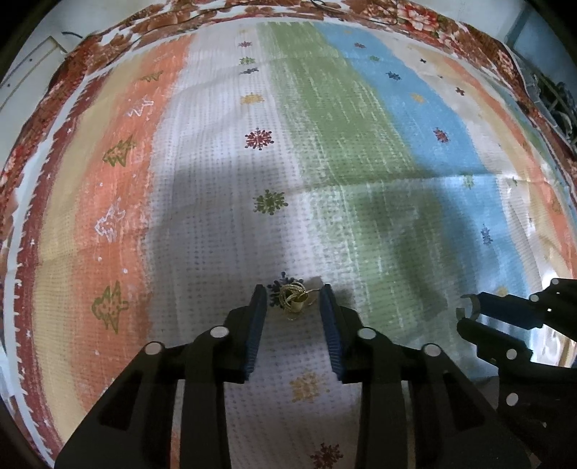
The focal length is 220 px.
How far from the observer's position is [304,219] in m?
0.142

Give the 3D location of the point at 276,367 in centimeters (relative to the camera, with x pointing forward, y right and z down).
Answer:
(11.0, -0.9, 7.3)

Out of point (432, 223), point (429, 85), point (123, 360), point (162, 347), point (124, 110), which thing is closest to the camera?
point (162, 347)

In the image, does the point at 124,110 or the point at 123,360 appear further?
the point at 124,110

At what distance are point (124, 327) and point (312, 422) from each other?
134 mm

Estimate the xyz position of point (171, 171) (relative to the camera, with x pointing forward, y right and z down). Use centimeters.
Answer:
(14.8, -9.4, -5.2)

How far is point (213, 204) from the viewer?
0.141 metres

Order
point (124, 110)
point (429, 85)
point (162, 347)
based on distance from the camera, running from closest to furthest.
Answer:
point (162, 347) → point (124, 110) → point (429, 85)

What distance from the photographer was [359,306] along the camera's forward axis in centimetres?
12.7

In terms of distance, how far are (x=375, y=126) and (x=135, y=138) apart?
0.230 m

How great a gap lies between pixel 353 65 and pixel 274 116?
6.43 inches

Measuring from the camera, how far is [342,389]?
0.108 meters

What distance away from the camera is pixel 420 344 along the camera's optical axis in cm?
12.0

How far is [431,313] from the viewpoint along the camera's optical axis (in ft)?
0.417

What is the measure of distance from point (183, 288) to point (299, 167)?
11.4cm

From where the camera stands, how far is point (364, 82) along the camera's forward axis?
0.204 meters

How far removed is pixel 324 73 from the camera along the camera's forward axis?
8.04 inches

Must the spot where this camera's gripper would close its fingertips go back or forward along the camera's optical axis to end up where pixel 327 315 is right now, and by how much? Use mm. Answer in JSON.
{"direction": "back", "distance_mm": 34}

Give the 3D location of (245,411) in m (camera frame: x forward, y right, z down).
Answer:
(0.097, -0.027, 0.100)

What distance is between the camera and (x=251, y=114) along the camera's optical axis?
172mm

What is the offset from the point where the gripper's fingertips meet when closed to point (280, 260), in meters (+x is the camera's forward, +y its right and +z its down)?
(0.002, -0.007, -0.021)

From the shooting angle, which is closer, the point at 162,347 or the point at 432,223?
the point at 162,347

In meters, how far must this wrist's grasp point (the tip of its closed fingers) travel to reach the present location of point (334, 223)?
0.053

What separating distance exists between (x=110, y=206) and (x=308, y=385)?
197 millimetres

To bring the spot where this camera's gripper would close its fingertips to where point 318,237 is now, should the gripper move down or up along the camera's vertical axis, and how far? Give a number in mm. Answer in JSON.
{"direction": "up", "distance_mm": 35}

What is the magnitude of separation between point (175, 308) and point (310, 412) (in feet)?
0.337

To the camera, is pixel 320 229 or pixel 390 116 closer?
pixel 320 229
